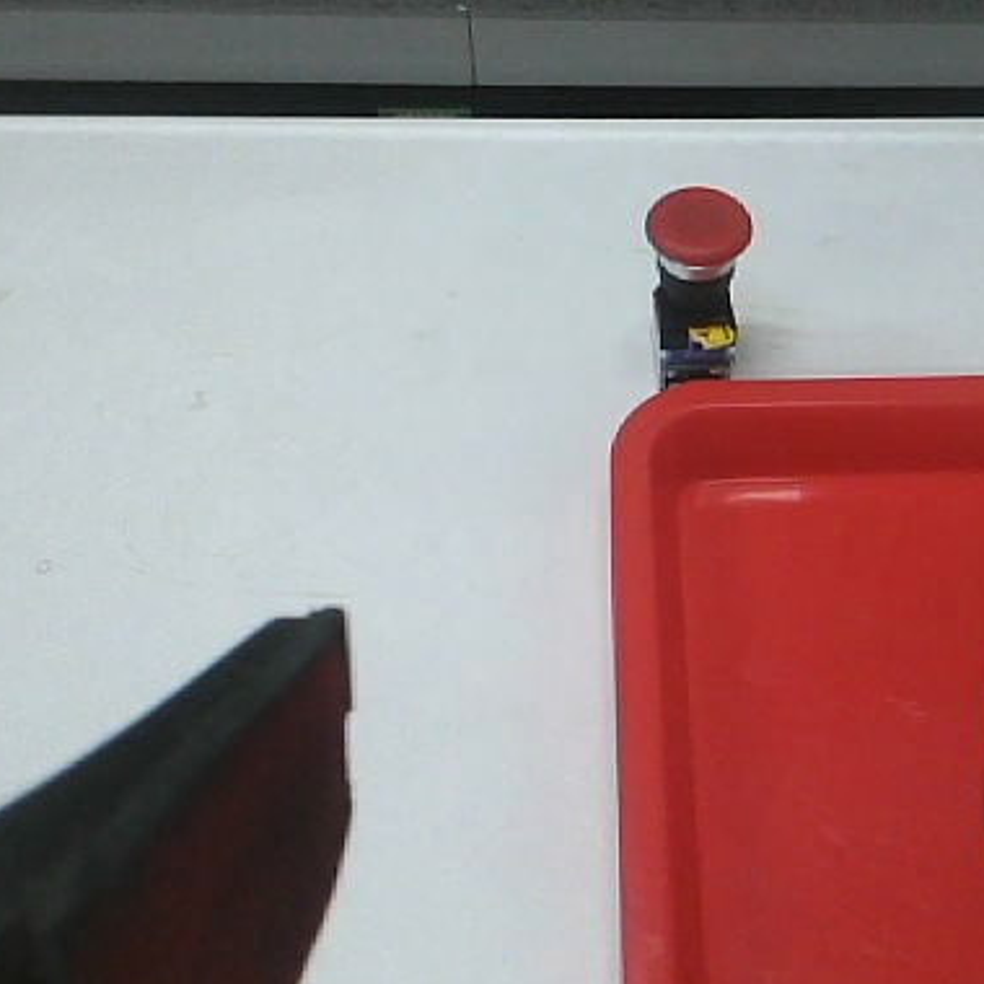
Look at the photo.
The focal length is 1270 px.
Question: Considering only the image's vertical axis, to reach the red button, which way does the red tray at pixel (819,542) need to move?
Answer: up

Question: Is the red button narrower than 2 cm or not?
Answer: No

